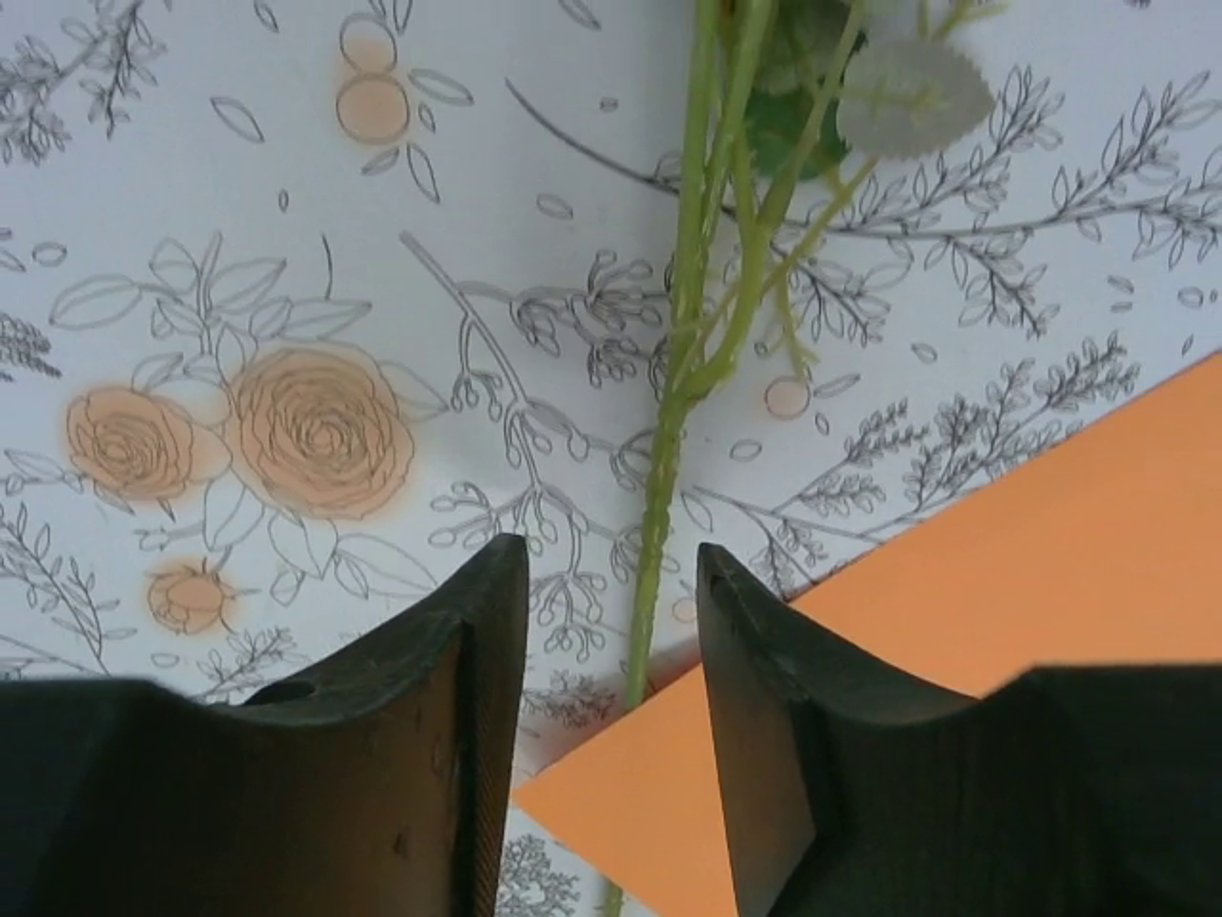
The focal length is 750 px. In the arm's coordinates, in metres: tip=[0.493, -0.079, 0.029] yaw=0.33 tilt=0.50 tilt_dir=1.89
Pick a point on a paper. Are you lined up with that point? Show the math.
Paper: pixel (1075, 562)
Going straight down, the gripper lands at: (610, 520)
Gap right in the picture ~ 0.104 m
Gap up in the picture ~ -0.011 m
Picture right, in the arm's axes = (cos(yaw), sin(yaw)) = (cos(0.33), sin(0.33)) = (0.946, 0.324)
Picture up, in the arm's axes = (-sin(yaw), cos(yaw)) = (-0.324, 0.946)
Move = gap right * picture right + gap up * picture up = 0.104 * (0.946, 0.324) + (-0.011) * (-0.324, 0.946) = (0.102, 0.023) m
Goal = tip + move = (0.493, -0.079) + (0.102, 0.023) = (0.595, -0.056) m
Distance to move = sqrt(0.102**2 + 0.023**2) = 0.105 m
Lined up (within 0.02 m)? 0.105 >= 0.02, so no
